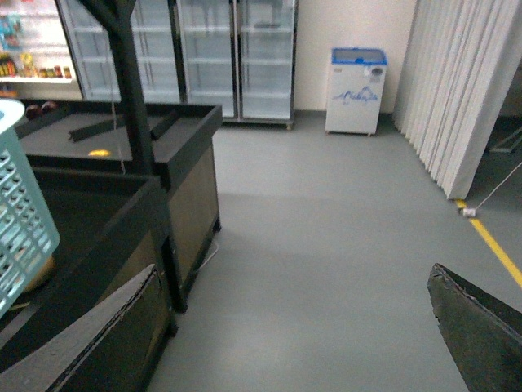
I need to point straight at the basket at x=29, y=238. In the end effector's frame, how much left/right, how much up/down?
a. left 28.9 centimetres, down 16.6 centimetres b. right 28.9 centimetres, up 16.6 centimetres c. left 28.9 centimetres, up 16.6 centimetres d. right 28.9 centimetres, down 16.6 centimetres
a.
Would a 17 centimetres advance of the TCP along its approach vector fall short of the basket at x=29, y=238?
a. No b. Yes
b.
